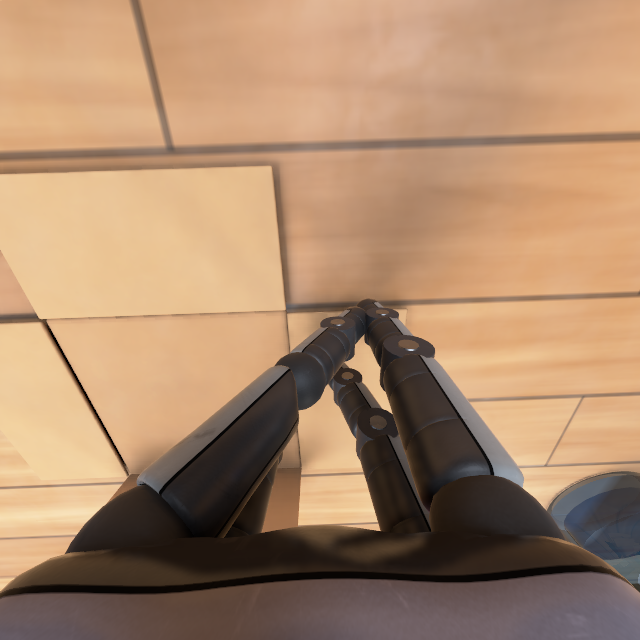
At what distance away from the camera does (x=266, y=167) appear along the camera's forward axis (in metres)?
0.130

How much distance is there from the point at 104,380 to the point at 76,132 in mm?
174

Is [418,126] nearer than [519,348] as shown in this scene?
Yes

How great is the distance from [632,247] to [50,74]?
0.375 m

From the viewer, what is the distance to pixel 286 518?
7.60 inches

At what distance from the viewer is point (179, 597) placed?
24 millimetres

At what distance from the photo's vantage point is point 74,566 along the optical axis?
27 millimetres

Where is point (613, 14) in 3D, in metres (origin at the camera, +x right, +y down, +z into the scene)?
(0.149, -0.155, 0.115)

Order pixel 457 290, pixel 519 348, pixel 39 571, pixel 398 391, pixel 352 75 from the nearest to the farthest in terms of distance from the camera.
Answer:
pixel 39 571, pixel 398 391, pixel 352 75, pixel 457 290, pixel 519 348

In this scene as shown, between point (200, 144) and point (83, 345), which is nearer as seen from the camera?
point (200, 144)

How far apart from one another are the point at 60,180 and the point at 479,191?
0.830 ft

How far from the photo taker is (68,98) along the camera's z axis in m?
0.123

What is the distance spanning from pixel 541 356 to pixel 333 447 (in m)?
0.204

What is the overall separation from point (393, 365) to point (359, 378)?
0.053 m

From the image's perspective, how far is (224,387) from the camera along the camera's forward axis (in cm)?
19.4

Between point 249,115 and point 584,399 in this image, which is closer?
point 249,115

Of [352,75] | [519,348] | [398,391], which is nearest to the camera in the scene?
[398,391]

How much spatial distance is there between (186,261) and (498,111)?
0.683 ft

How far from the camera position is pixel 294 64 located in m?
0.120

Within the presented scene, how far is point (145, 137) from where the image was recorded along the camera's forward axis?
0.428ft

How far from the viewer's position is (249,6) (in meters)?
0.111

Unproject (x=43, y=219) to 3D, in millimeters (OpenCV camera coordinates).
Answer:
(-170, -62, 139)

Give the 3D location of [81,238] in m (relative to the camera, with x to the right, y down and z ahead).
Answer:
(-0.151, -0.052, 0.143)
